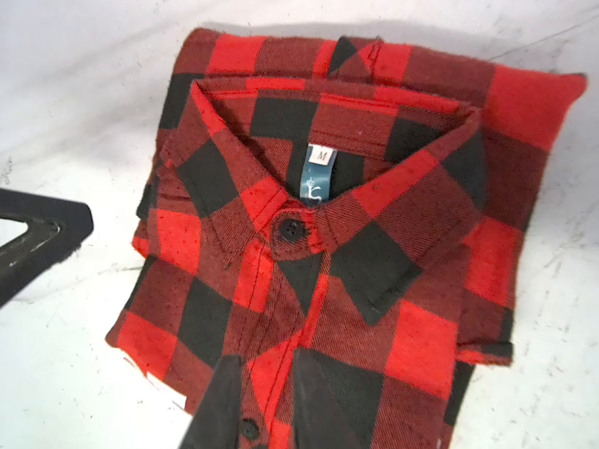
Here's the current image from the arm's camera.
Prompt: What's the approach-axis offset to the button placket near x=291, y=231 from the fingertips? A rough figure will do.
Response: ~9 centimetres

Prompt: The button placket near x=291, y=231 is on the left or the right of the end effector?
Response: right

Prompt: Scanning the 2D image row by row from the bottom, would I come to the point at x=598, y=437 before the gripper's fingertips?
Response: yes

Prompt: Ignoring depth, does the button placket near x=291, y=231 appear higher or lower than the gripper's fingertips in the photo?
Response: higher

